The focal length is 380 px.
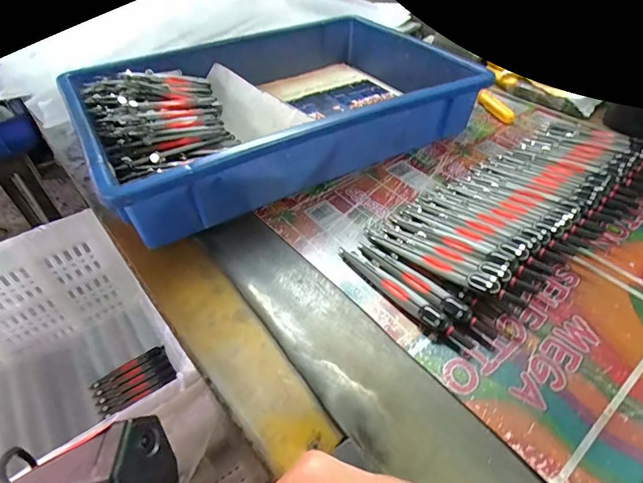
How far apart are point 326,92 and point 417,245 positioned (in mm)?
330

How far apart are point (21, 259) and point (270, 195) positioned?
39.0cm

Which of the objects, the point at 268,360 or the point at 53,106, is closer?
the point at 268,360

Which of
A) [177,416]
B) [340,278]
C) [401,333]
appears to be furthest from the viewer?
[177,416]

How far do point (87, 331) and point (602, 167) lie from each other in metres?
0.763

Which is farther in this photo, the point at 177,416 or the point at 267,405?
the point at 177,416

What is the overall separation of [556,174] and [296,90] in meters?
0.355

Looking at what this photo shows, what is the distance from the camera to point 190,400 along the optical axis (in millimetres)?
403

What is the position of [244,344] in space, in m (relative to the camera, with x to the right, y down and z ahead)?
(-0.055, 0.074, 0.274)

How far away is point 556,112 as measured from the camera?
1.669 ft

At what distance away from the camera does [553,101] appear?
51.1 cm

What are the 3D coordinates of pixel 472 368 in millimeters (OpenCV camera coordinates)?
(103, 87, 262)

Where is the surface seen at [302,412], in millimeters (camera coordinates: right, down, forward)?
(-12, 107, 238)

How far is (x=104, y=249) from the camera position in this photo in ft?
1.950

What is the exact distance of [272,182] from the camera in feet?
1.206

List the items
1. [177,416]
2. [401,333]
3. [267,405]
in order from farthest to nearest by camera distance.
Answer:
[177,416]
[401,333]
[267,405]

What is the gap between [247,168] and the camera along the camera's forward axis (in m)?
0.329

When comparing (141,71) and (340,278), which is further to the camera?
(141,71)

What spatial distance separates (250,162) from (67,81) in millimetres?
256

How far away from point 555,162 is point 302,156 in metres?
0.266

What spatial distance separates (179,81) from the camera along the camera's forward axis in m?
0.442

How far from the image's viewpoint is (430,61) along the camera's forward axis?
50.1cm

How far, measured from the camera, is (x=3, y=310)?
0.558 meters
